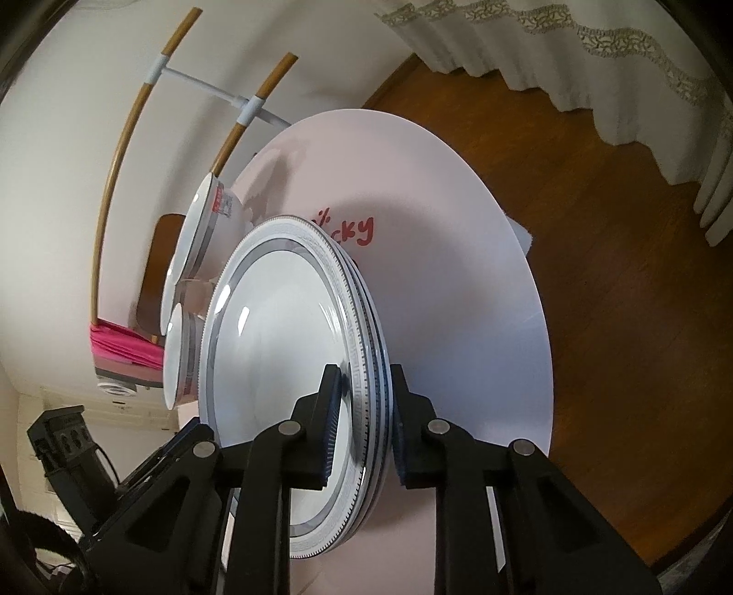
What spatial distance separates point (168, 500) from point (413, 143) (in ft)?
0.640

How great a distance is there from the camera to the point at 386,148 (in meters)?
0.164

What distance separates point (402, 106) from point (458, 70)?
36.0 cm

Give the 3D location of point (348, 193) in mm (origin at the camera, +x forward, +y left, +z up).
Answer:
(184, 10, 73)

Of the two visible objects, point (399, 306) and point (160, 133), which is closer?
point (399, 306)

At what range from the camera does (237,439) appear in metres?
0.193

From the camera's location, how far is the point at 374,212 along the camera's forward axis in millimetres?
163

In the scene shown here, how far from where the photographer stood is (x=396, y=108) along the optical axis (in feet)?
3.997

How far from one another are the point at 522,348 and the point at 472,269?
0.040 meters

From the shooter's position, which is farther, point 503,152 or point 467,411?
point 503,152

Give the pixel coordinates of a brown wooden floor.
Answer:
[619, 275]

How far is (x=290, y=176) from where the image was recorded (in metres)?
0.251

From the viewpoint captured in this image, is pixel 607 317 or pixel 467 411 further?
pixel 607 317

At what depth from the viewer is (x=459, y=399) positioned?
0.108 meters

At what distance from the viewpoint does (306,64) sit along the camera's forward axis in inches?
40.92

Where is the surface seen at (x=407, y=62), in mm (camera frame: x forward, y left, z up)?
(1139, -239, 1314)

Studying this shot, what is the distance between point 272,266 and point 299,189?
0.310ft

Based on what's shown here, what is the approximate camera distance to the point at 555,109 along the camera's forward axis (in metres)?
0.641
